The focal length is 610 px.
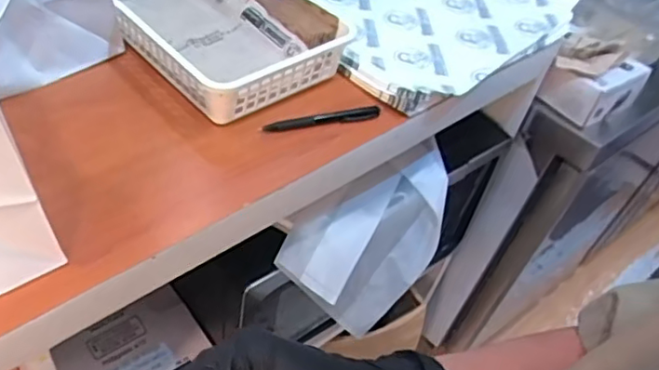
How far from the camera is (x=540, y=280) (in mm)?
1851

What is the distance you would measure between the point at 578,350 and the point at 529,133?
0.662 m

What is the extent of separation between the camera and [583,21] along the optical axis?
1003mm

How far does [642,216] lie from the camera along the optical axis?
1999 millimetres

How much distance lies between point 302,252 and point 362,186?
0.158 m

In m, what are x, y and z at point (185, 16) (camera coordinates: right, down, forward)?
(-0.175, -0.200, 0.735)

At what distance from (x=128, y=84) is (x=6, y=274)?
0.286 meters

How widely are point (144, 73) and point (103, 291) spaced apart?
291 mm

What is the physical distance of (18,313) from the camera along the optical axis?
0.454 m

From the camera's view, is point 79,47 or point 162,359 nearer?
point 79,47

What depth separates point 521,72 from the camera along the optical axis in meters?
0.825

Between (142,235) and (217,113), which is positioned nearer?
(142,235)

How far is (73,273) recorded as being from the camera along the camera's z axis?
47.9 centimetres

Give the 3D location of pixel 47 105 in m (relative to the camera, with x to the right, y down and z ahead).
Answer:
(-0.293, -0.083, 0.607)

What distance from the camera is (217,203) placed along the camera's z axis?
56.3cm

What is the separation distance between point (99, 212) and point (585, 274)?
1.650 m

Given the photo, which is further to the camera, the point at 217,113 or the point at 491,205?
the point at 491,205

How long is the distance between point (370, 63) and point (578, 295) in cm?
132.3

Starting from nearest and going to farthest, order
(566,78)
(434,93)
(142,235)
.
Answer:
(142,235)
(434,93)
(566,78)

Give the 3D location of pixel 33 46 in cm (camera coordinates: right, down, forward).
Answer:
(-31.4, -14.7, 62.7)

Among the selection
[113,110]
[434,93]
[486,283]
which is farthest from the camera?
[486,283]

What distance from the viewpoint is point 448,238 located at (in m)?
1.049

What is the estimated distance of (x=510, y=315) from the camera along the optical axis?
1684 millimetres
